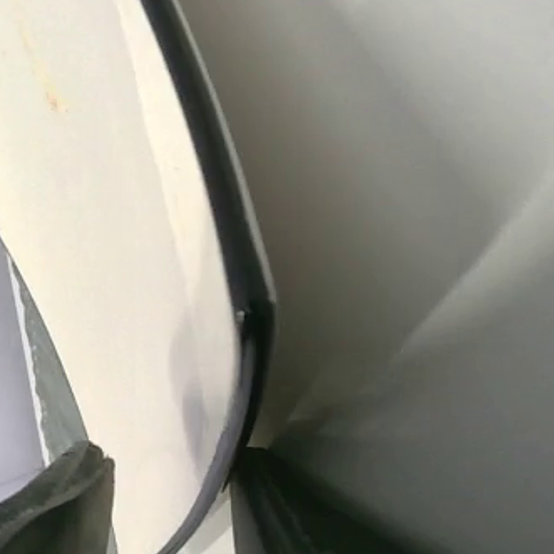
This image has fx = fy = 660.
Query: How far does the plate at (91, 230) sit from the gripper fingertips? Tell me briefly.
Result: Close to 60 millimetres.
